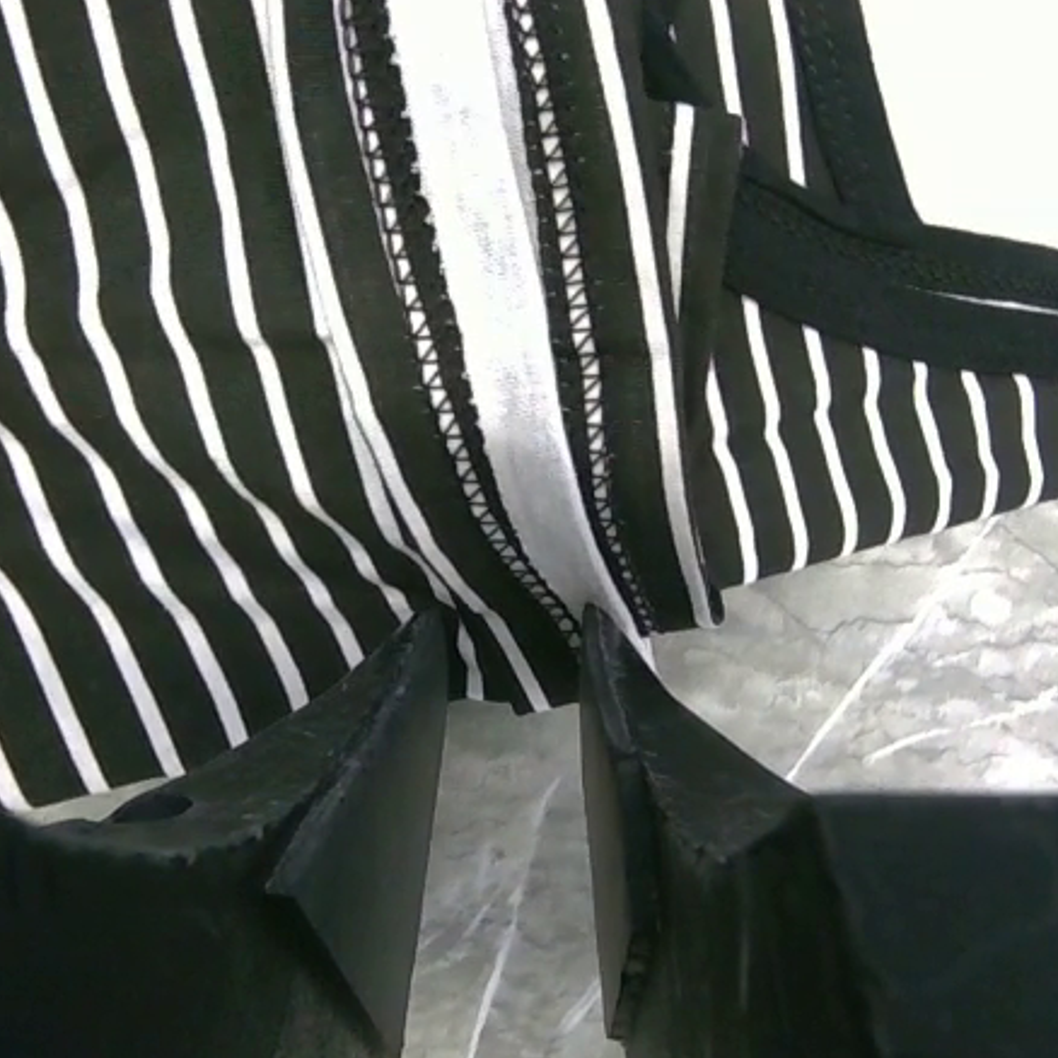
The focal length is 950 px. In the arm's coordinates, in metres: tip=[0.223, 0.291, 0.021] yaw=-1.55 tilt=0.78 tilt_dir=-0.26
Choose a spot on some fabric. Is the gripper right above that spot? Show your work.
Fabric: at (240, 307)
Spot straight below the gripper: (508, 635)
Error right in the image: about -0.039 m
Error up in the image: about 0.051 m
Image right, in the arm's axes = (cos(yaw), sin(yaw)) = (cos(-1.55), sin(-1.55)) = (0.021, -1.000)
Image up, in the arm's axes = (-sin(yaw), cos(yaw)) = (1.000, 0.021)
Move = error right * image right + error up * image up = -0.039 * (0.021, -1.000) + 0.051 * (1.000, 0.021) = (0.050, 0.040) m
New position = tip + move = (0.223, 0.291) + (0.050, 0.040) = (0.273, 0.331) m
Distance to move = sqrt(0.050^2 + 0.040^2) = 0.064 m
Lined up (within 0.02 m)? 0.064 >= 0.02, so no
